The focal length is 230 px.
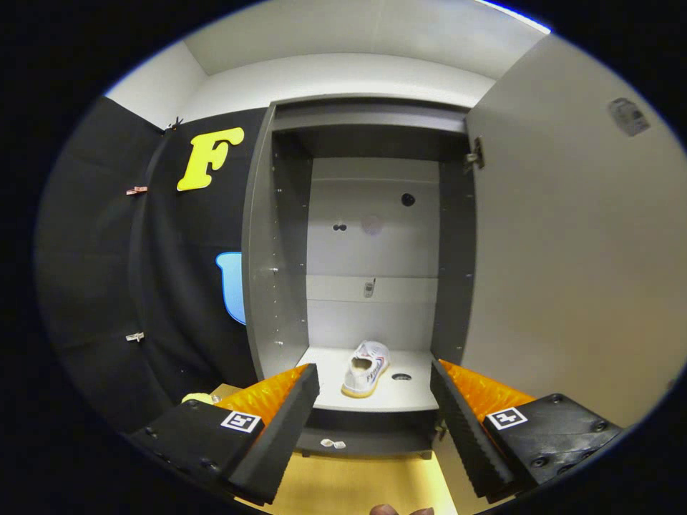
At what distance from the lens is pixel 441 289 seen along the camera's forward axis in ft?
1.70

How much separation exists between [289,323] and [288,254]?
168mm

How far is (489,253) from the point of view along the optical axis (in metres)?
0.28

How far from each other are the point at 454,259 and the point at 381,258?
0.20 meters

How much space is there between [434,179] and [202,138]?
3.170 feet

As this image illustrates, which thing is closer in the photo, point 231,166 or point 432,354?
point 432,354

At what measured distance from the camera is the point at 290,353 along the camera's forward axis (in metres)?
0.46

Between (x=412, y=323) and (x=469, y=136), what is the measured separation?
20.87 inches

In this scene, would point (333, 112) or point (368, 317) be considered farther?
point (368, 317)

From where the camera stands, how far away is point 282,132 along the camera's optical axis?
36.1 centimetres

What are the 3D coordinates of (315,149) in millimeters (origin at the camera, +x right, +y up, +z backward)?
(-77, 300, -512)

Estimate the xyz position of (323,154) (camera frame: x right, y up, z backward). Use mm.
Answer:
(-62, 310, -566)

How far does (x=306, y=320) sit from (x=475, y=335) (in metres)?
0.43

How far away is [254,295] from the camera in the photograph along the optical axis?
33.2 centimetres

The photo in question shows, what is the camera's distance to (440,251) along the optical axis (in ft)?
1.81

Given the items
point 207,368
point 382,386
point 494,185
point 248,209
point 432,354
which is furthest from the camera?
point 207,368

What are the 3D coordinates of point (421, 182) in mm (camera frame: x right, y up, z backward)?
(202, 234, -570)

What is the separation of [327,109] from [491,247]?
1.240 feet

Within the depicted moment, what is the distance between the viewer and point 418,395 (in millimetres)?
354

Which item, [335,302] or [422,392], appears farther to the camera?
[335,302]

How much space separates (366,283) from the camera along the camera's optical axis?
0.60 meters

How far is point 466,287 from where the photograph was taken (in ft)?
1.21

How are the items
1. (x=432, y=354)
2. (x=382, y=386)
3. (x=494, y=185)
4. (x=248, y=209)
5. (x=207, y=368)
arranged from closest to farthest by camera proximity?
(x=494, y=185) → (x=248, y=209) → (x=382, y=386) → (x=432, y=354) → (x=207, y=368)
